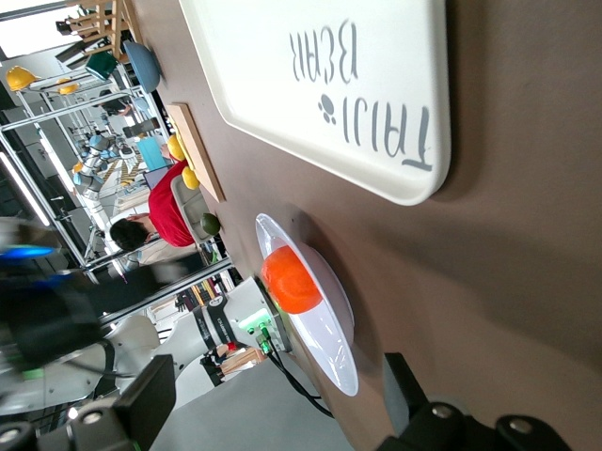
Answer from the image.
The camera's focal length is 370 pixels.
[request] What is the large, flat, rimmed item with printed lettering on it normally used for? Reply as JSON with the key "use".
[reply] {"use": "carrying or serving food and drinks"}
[request] camera distance: the orange at (291, 278) less than the spot at (568, 365)? Write 1 for yes and 0 for no.
[reply] 0
[request] Work out how far the spot at (292, 331) is from the camera's viewpoint.
[reply] 826 mm
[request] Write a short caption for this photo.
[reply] Robot workspace with tableware and fruit
[request] Need the closer of the spot at (287, 256) and the spot at (370, 98) to the camera.
[reply] The spot at (370, 98)
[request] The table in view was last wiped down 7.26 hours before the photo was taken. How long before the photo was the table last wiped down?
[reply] The table was last wiped down 7.26 hours before the photo.
[request] In this photo, does the spot at (473, 171) lie less than 300 mm from the point the shot was taken from? Write 1 for yes and 0 for no.
[reply] 1
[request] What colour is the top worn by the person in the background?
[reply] The person's top is red.
